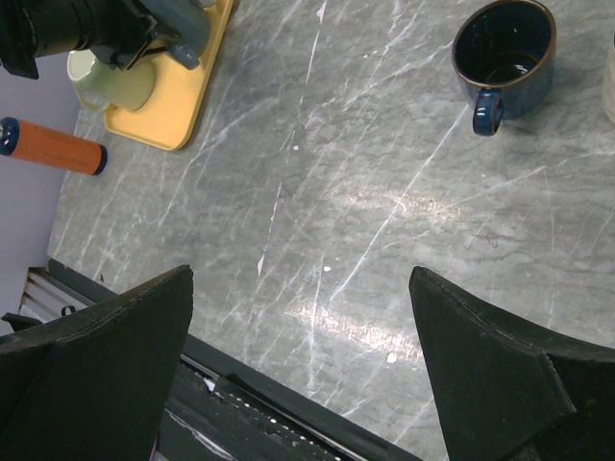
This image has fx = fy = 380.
Must the gripper travel right to line up horizontally with the mug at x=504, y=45, which stays where it is?
yes
Which horizontal direction should the handle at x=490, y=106 be moved so that it is in the centre of the image, not off to one side?
left
